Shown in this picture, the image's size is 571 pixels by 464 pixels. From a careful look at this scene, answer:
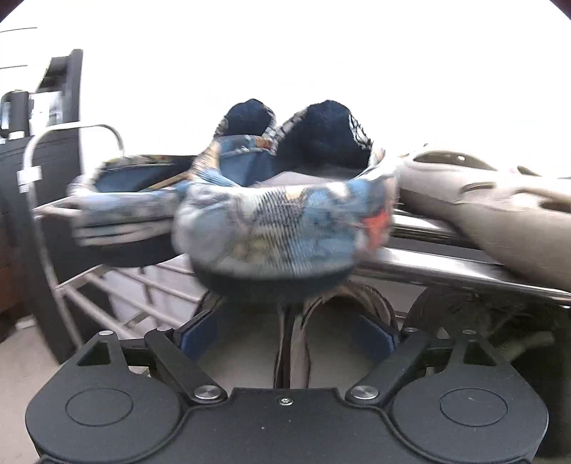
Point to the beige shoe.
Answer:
(500, 203)

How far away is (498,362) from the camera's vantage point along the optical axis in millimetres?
63

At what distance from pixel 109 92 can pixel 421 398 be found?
0.776 metres

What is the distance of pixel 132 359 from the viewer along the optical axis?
0.255 ft

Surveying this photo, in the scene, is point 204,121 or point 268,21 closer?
point 268,21

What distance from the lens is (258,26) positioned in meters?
0.296

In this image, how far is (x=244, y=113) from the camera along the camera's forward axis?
0.821 feet

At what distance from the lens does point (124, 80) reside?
440 mm

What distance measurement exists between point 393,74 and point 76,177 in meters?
0.876

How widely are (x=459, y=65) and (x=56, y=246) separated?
1018mm

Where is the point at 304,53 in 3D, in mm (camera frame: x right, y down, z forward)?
(22, -268, 291)

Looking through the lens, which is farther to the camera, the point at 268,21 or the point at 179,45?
the point at 179,45

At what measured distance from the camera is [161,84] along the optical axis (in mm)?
400

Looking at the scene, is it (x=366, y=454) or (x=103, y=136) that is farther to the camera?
(x=103, y=136)

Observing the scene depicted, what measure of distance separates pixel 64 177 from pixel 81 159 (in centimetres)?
8.0

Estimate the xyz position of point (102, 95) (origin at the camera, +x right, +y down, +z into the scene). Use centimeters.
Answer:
(-48.8, -41.1, 49.0)

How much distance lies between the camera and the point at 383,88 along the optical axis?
0.270 meters

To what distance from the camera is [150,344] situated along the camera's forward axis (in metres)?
0.080
